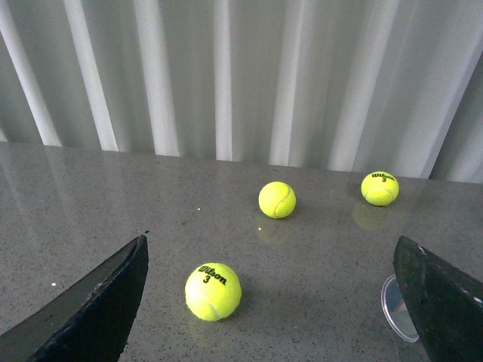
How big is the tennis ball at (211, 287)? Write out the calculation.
Real size ≈ 6.4 cm
Opposite edges: (206, 264), (219, 318)
Apparent size = √((219 − 206)² + (318 − 264)²) = 56 px
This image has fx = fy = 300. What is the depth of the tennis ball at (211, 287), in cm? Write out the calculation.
Depth = focal length × real size ÷ apparent size = 300 × 6.4 ÷ 56 = 34.3 cm
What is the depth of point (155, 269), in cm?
44.1
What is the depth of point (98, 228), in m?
0.515
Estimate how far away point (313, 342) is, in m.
0.354
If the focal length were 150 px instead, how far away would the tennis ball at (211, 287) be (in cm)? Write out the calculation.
Depth = focal length × real size ÷ apparent size = 150 × 6.4 ÷ 56 = 17.1 cm
